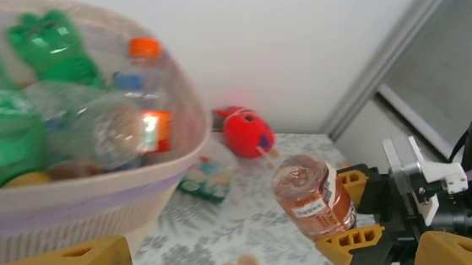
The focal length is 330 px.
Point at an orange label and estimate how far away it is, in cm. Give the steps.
Position in the image: (156, 120)
Endpoints: (157, 111), (157, 152)
Apparent size = 152 − 111 = 41 px
Real size ≈ 4.0 cm
Depth = focal length × real size ÷ apparent size = 330 × 4.0 ÷ 41 = 32.2 cm
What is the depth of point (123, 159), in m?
0.278
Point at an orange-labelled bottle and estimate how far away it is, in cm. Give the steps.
Position in the image: (310, 193)
Endpoints: (291, 156), (332, 234)
Apparent size = √((332 − 291)² + (234 − 156)²) = 88 px
Real size ≈ 8.1 cm
Depth = focal length × real size ÷ apparent size = 330 × 8.1 ÷ 88 = 30.4 cm
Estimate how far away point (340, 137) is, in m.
1.165
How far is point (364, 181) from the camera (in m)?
0.347
